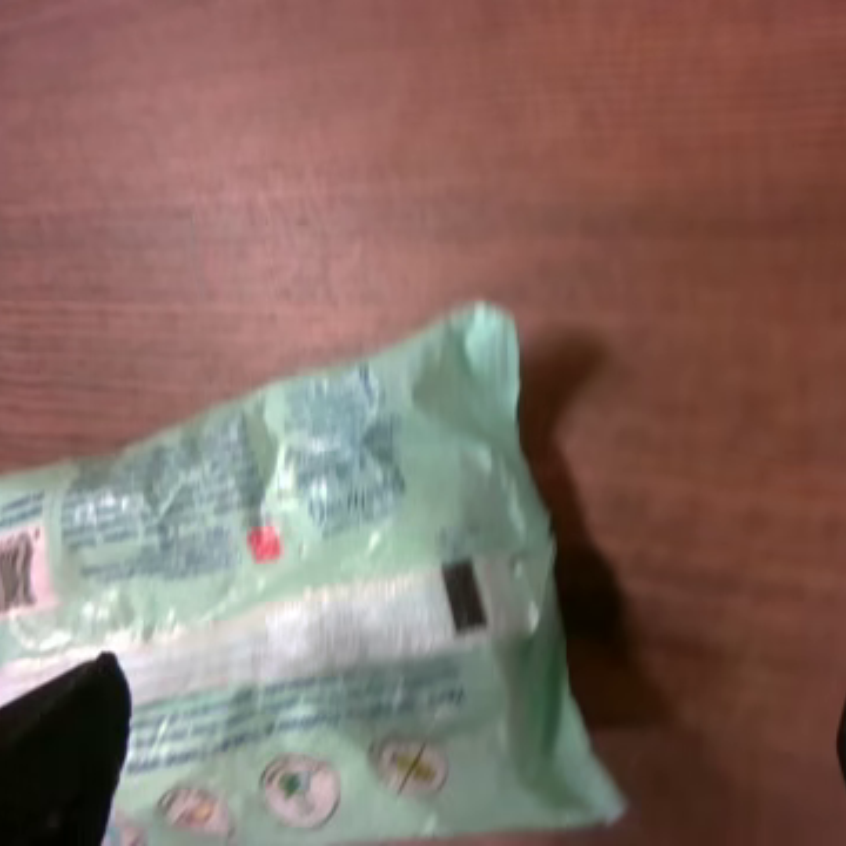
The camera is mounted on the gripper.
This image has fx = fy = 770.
**If a bug swapped left and right in a detector, which object would it wrongly call the right one, the barcode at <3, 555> or the green packet at <294, 553>? Answer in JSON.**
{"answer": "the barcode"}

**Viewing the camera frame through a mirror by mistake, on which side of the gripper would the barcode seem to be, left or right? Answer in JSON.**
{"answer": "right"}

